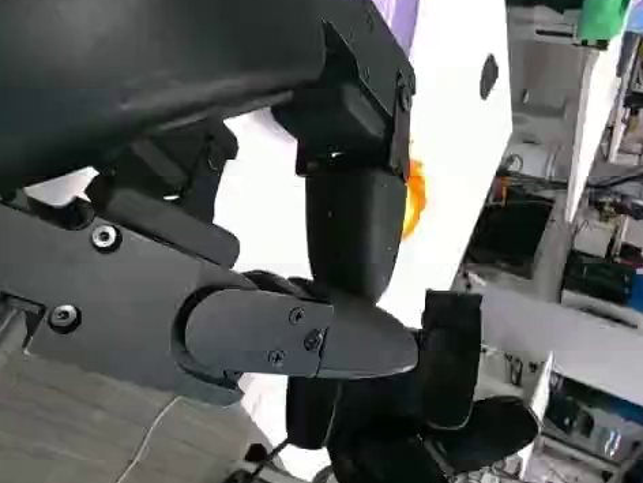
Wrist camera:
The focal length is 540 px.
I want to know how far the white table @ [457, 15] is from the surface at [536, 29].
Answer:
0.56 m
Give me the range from the camera to the white table @ [457, 15].
Answer:
0.54 m
Is the surface at [560, 67] or is the surface at [627, 175] the farther one from the camera?
Answer:
the surface at [560, 67]
